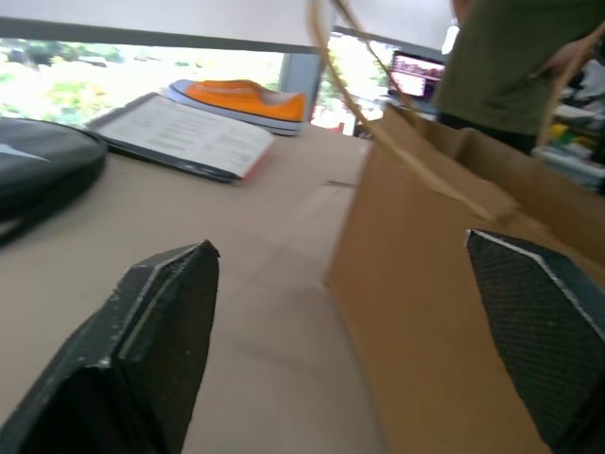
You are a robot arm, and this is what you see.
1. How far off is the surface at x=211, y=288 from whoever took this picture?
about 4 inches
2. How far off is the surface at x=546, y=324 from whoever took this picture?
about 3 inches
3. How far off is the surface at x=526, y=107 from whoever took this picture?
about 36 inches
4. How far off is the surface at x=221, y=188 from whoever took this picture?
about 19 inches
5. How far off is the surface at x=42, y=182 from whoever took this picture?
about 14 inches
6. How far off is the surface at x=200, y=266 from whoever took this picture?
about 3 inches
